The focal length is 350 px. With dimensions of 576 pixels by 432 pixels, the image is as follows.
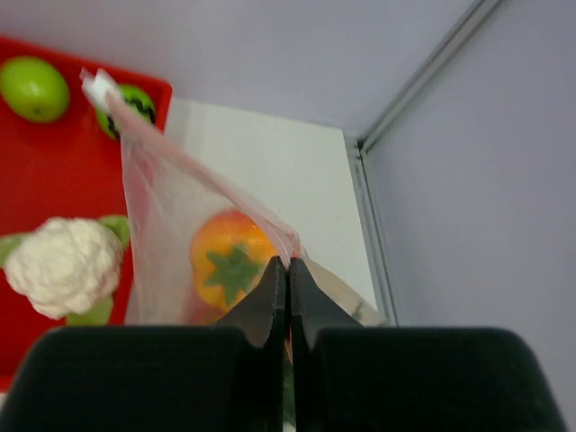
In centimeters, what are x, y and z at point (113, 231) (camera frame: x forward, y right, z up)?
(42.5, -21.6, -1.4)

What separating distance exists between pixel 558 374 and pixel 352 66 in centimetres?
52.9

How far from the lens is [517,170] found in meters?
0.457

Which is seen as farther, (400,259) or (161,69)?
(400,259)

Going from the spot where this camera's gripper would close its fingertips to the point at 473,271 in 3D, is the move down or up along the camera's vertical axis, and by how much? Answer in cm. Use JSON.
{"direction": "down", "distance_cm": 5.5}

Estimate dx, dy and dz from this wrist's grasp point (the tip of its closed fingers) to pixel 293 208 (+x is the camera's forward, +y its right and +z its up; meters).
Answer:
(0.473, 0.006, 0.040)

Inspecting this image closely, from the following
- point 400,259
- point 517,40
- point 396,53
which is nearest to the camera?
point 517,40

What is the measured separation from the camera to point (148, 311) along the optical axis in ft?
1.446

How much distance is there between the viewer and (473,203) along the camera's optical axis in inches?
20.32

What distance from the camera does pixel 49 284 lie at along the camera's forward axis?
37.1cm

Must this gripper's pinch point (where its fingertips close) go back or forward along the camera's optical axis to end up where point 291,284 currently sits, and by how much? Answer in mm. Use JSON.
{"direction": "back", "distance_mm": 37}

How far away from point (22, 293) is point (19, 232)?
0.097 metres

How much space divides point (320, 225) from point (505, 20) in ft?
1.331

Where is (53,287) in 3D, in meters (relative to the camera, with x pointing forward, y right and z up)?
(0.373, -0.255, -0.072)

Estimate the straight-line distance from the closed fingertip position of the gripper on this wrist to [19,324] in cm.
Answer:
41.5

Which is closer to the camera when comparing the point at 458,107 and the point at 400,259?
the point at 458,107

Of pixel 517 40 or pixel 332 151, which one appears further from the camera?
pixel 332 151

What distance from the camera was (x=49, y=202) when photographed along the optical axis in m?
0.475

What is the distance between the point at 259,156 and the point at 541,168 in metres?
0.429

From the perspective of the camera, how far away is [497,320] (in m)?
0.467

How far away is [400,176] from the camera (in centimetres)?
67.9

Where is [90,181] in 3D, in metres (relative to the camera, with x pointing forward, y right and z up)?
(0.508, -0.292, 0.056)

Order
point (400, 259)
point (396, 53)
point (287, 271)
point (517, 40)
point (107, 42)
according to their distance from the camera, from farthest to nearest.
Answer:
point (400, 259) > point (396, 53) > point (107, 42) > point (517, 40) > point (287, 271)

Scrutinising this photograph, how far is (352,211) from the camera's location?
0.669m

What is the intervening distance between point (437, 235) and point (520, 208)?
0.145m

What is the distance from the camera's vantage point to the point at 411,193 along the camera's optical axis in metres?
0.645

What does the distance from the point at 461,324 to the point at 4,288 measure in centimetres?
60.7
